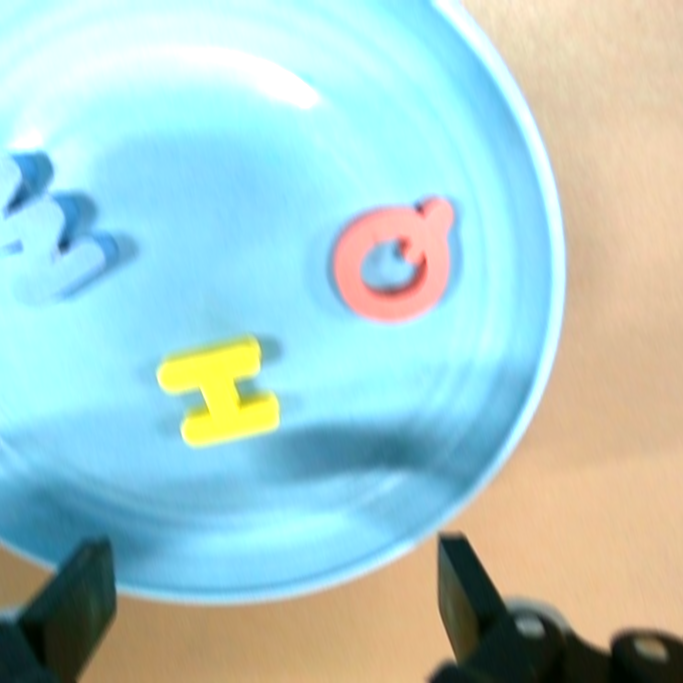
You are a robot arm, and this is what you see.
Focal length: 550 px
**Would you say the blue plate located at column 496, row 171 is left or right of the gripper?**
right

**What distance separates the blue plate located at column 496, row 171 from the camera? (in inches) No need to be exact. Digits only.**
5

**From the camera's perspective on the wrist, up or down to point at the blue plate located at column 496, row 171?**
up

